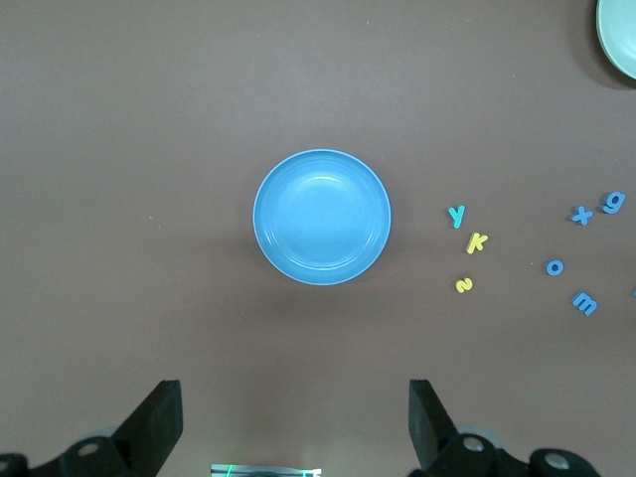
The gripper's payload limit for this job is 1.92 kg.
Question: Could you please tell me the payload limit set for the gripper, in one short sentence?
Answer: The payload limit is 1.92 kg.

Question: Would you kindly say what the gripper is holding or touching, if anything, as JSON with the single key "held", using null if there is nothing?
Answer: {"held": null}

Question: How far is the blue plate at [323, 218] from where the picture was taken, in cm?
Answer: approximately 56.9 cm

Question: what is distance between the spot at pixel [547, 232] and the blue plate at [323, 218]
Measure in cm.
Answer: approximately 34.1 cm

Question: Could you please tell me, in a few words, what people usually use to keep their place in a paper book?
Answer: A bookmark

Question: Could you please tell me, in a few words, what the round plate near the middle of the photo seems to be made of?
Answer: Probably smooth plastic

Question: What is the depth value of the spot at pixel [502, 299], in cm?
Answer: approximately 60.5 cm

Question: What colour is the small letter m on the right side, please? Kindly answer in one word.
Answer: Blue

